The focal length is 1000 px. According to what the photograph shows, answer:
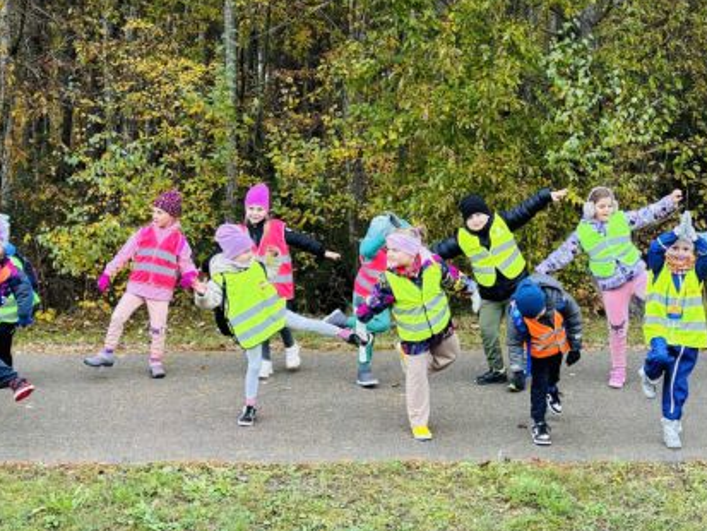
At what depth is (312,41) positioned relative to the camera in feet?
64.5

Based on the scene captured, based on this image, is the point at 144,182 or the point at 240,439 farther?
the point at 144,182

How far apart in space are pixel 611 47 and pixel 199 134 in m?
6.03

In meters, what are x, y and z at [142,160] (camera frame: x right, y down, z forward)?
(-2.75, -1.40, 13.67)

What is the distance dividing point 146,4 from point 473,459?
1317cm

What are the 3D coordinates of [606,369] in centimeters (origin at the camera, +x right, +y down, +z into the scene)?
(256, 106, 997)

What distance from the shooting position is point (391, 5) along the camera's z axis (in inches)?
488

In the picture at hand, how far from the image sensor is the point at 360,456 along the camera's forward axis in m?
7.51

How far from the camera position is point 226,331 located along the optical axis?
975 centimetres

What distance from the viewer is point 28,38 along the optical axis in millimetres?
17763

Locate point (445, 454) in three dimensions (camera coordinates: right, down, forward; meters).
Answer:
(0.69, 1.41, 7.50)

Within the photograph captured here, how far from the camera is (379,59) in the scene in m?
12.7

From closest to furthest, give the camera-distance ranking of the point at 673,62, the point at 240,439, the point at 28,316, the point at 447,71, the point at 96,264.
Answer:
the point at 240,439
the point at 28,316
the point at 447,71
the point at 96,264
the point at 673,62

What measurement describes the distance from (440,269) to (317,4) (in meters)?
11.2

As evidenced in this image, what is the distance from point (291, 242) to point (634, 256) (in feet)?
10.8

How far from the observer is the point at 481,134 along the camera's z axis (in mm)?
12256

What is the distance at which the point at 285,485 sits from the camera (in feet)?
22.9

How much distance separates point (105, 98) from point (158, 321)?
665cm

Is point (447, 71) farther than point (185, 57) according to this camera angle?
No

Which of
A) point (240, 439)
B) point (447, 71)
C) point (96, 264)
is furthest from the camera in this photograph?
point (96, 264)

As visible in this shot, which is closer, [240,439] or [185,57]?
[240,439]

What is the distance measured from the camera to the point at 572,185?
41.5 ft

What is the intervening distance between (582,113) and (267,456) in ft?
21.7
